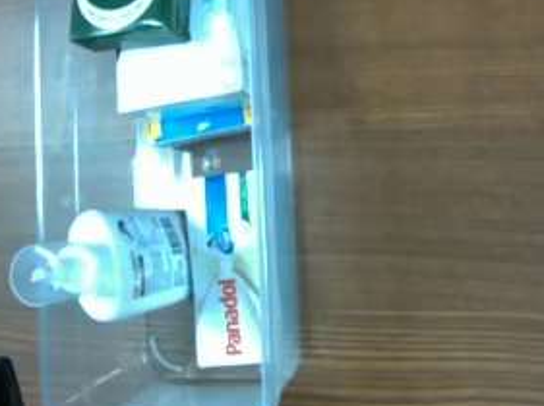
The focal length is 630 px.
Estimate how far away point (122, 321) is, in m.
0.437
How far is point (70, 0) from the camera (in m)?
0.376
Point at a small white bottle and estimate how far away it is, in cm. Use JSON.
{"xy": [119, 267], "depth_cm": 33.6}
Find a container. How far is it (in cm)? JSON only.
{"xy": [132, 401], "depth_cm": 38.6}
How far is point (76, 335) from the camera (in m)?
0.386
